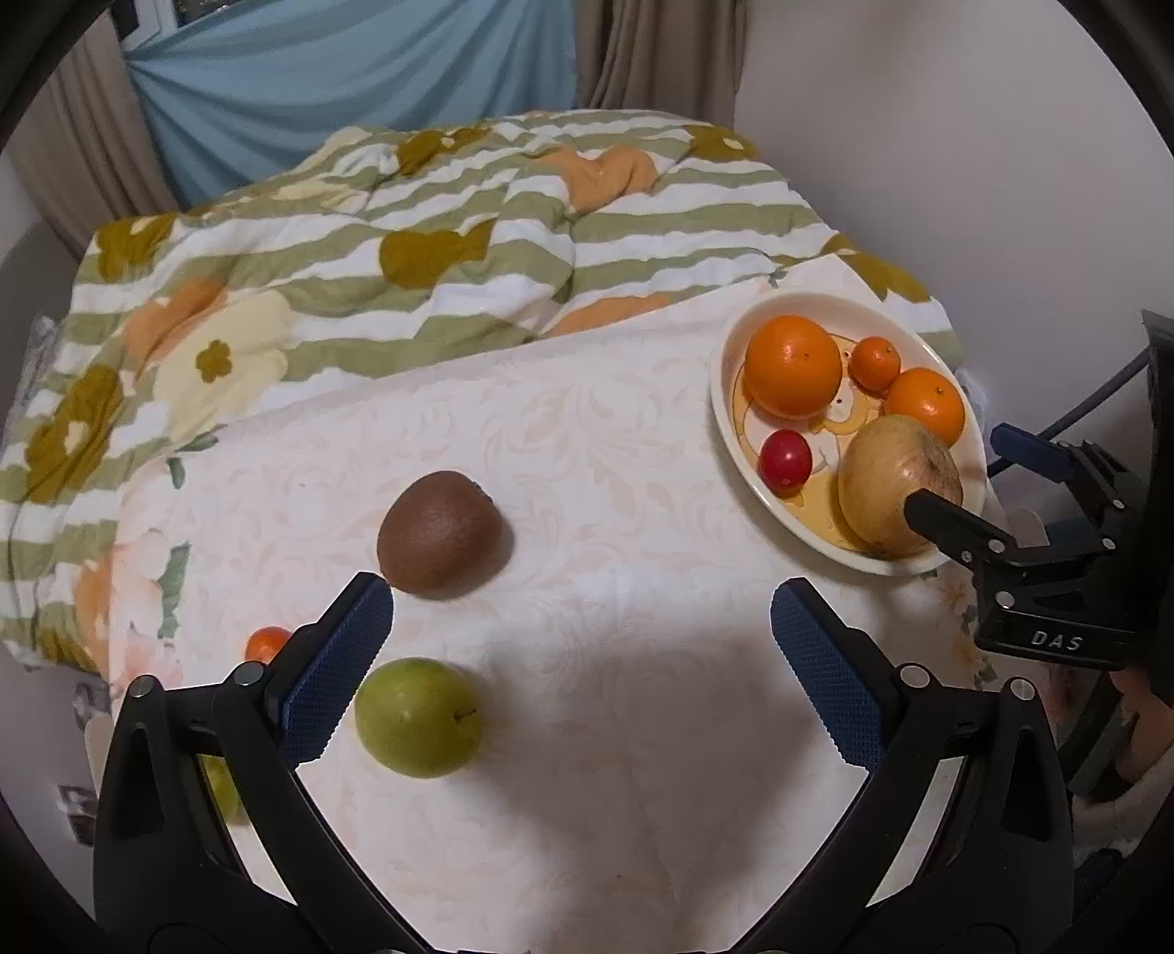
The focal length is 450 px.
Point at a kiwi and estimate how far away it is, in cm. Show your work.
Pixel: (442, 528)
Edges: (402, 493), (469, 578)
Apparent size = √((469 - 402)² + (578 - 493)²) = 108 px
Real size ≈ 4.9 cm
Distance from the camera = focal length · real size / apparent size = 450 · 4.9 / 108 = 20.4 cm
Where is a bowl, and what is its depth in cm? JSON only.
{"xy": [752, 422], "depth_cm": 25.0}
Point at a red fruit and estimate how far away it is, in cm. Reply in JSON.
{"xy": [784, 461], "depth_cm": 20.8}
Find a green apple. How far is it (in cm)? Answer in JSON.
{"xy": [417, 717], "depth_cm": 13.9}
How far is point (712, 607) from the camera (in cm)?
20.5
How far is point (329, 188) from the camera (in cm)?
69.1
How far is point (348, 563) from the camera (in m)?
0.213
